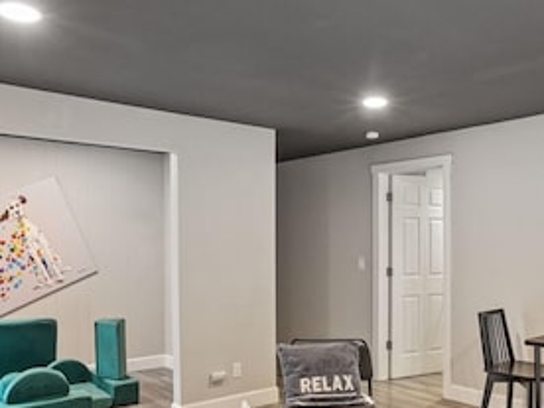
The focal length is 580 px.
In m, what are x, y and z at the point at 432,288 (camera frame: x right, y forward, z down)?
(1.67, 5.82, 0.88)

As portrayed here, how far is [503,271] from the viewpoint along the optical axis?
4281mm

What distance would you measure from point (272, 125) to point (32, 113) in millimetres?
1714

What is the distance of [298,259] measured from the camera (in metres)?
6.66

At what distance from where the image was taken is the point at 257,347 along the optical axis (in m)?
4.71

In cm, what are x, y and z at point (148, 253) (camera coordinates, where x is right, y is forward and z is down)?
(-132, 660, 56)

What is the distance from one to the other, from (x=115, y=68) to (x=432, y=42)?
1686 millimetres

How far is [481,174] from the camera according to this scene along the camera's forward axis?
450cm

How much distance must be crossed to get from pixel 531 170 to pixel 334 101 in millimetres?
1578

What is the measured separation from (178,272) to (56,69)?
1617mm

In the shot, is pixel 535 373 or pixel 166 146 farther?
pixel 166 146

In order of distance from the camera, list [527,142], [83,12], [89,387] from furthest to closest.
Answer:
[89,387] > [527,142] > [83,12]

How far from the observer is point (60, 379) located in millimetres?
4497

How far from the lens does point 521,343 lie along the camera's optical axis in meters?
4.12

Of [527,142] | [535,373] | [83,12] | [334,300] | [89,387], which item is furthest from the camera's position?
[334,300]

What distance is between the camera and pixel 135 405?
4.88m

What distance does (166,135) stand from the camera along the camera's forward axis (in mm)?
4367

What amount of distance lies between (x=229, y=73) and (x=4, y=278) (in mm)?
3620

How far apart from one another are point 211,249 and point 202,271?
182 mm

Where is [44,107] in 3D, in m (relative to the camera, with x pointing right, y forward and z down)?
(-1.38, 3.88, -0.58)

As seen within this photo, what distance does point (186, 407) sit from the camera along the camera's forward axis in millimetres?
4312

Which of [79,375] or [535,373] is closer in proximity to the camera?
[535,373]
